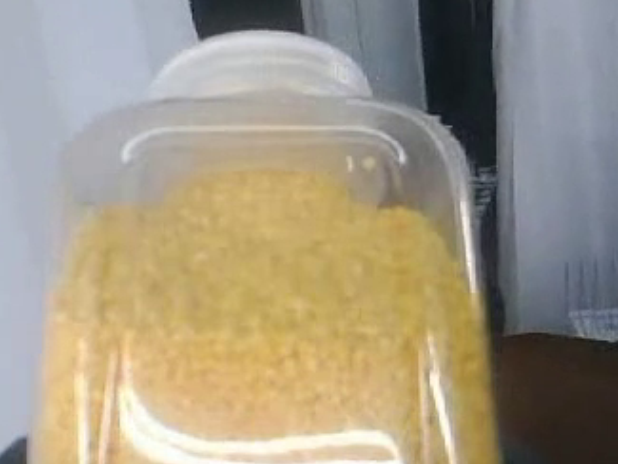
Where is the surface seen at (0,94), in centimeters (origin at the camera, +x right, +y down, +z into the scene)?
(-21.6, -9.7, 64.8)

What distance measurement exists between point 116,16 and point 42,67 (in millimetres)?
90

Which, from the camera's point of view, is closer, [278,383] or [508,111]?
[278,383]

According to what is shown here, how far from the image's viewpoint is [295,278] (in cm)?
9.8

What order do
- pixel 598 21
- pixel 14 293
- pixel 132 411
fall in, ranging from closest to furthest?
pixel 132 411, pixel 14 293, pixel 598 21

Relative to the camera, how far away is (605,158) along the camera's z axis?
221.9 centimetres

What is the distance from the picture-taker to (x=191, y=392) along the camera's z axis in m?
0.09

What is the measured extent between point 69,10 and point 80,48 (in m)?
0.03

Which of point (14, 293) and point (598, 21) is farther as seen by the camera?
point (598, 21)

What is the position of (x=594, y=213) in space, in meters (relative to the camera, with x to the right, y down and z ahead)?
(0.670, -0.042, 2.262)

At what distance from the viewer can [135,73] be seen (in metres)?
0.77

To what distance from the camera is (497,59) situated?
87.64 inches

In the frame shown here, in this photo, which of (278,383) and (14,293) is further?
(14,293)

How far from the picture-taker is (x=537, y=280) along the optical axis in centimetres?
234.3

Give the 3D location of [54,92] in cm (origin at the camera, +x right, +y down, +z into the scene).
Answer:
(-19.2, -10.5, 69.9)

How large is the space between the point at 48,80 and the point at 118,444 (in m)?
0.64

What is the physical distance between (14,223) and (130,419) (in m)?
0.60

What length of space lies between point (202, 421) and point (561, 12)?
85.96 inches

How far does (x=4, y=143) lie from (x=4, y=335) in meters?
0.14

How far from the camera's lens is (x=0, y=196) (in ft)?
2.12

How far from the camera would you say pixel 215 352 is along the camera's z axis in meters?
0.09

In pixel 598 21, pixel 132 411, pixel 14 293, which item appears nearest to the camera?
pixel 132 411

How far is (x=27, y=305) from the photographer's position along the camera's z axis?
0.67 metres
